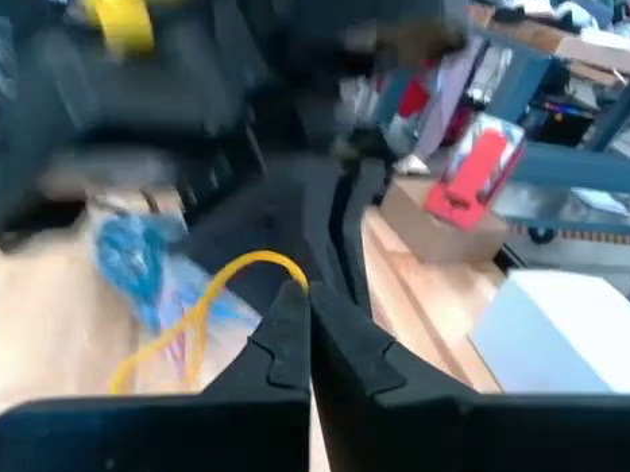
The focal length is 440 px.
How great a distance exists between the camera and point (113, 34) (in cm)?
8.3

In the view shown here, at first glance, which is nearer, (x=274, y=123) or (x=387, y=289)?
(x=274, y=123)

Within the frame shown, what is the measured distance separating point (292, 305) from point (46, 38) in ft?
0.216

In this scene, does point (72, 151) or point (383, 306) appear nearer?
point (72, 151)

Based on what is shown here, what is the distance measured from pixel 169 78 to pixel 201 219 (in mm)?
50

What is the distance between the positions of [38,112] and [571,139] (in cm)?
323.5

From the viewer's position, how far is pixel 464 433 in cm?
4.0

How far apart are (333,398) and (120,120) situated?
6.2 cm

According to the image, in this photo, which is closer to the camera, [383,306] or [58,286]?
[58,286]

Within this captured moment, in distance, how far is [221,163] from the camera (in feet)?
0.415

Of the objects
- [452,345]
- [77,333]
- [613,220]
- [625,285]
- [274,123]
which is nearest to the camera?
[274,123]

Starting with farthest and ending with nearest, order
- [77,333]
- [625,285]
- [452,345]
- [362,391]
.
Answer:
[625,285]
[452,345]
[77,333]
[362,391]

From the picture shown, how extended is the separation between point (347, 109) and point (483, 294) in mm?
387

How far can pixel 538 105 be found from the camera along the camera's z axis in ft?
9.325

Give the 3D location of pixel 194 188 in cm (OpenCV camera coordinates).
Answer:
(-3.6, -1.4, 12.7)

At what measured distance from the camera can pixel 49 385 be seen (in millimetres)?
266

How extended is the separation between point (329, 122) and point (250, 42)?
3.8 cm

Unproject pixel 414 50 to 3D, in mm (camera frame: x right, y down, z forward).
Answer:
(30, -56, 137)

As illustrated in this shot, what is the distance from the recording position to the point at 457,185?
0.483m

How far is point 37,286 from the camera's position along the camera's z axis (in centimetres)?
32.4

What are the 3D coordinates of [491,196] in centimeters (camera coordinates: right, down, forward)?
(18.4, -4.2, 48.4)

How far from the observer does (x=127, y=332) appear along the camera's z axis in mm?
316

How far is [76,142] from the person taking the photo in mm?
72
